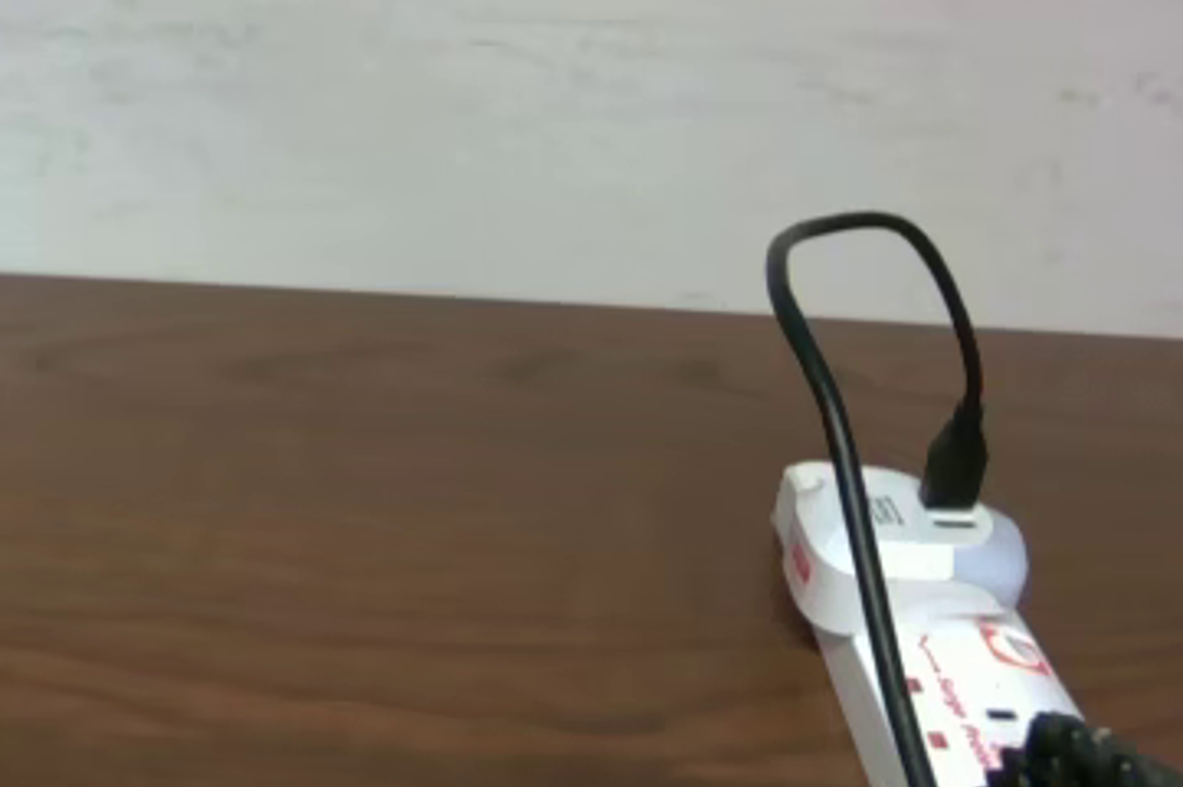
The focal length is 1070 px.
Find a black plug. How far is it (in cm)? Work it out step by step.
Location: (955, 470)
Endpoints: (945, 509), (972, 401)
Span in the image = √((972 - 945)² + (509 - 401)²) = 111 px
Physical span ≈ 3.6 cm
Distance = focal length · physical span / span in the image = 1070 · 3.6 / 111 = 34.7 cm
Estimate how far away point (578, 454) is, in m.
0.47
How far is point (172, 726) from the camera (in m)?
0.32
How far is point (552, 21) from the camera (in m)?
0.54
